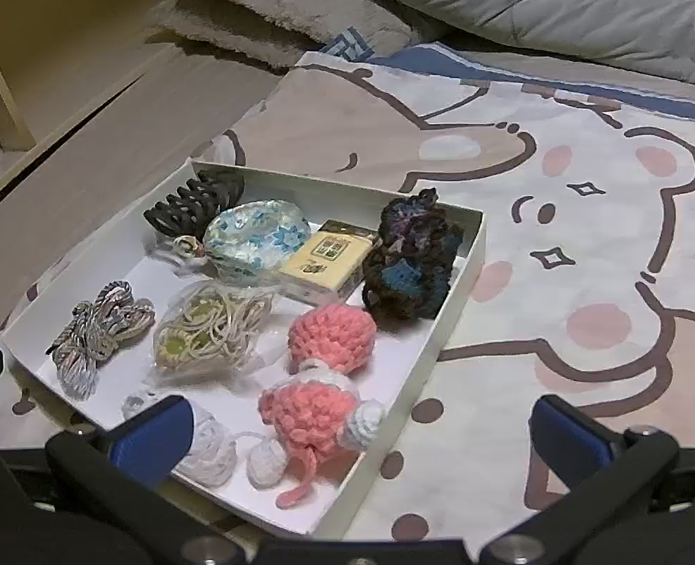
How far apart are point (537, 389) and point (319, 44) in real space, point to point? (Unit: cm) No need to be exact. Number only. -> 63
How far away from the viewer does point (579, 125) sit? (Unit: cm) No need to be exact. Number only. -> 51
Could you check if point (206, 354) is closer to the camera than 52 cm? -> yes
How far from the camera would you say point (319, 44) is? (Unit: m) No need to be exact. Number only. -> 0.75
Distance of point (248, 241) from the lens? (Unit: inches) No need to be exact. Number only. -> 17
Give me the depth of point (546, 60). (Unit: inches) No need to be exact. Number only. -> 27
